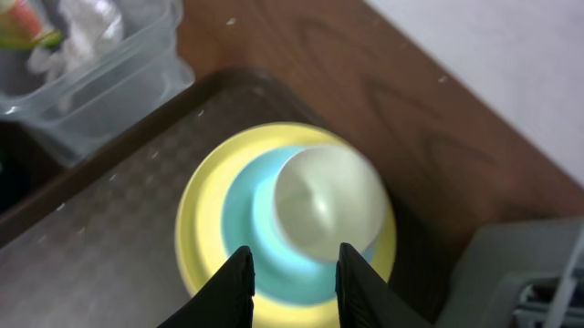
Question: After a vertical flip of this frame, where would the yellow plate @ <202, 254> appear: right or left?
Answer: left

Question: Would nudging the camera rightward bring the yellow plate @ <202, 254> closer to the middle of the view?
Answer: no

